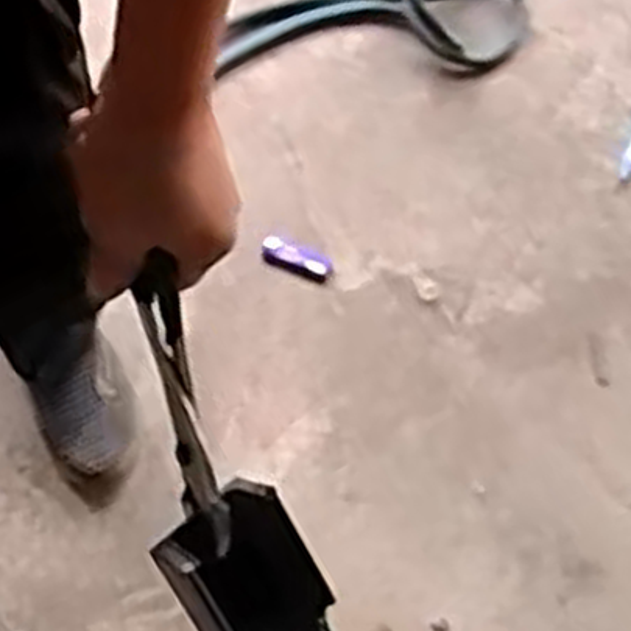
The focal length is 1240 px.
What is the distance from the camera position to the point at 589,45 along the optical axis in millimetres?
1623

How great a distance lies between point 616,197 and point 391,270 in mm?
297

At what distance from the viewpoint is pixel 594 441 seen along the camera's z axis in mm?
1402

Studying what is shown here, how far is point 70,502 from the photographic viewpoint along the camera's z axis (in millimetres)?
1286

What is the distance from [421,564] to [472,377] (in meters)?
0.223

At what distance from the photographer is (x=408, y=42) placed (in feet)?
5.144

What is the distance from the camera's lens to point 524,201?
1.506 meters

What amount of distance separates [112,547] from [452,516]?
1.189ft

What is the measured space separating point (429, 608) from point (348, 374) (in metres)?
0.269

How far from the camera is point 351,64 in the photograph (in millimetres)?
1573

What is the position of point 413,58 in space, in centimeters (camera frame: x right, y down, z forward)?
(12.0, -31.9, 155.8)

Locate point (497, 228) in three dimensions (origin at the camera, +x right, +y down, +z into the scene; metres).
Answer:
(0.212, -0.102, 1.483)

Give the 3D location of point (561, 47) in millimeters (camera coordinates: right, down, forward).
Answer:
(311, -342, 1622)

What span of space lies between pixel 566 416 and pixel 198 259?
2.903ft

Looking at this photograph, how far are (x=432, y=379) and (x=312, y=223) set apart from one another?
0.233m

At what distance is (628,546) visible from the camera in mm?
1361

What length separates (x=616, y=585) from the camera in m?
1.343

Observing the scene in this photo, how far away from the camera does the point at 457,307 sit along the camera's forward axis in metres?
1.442
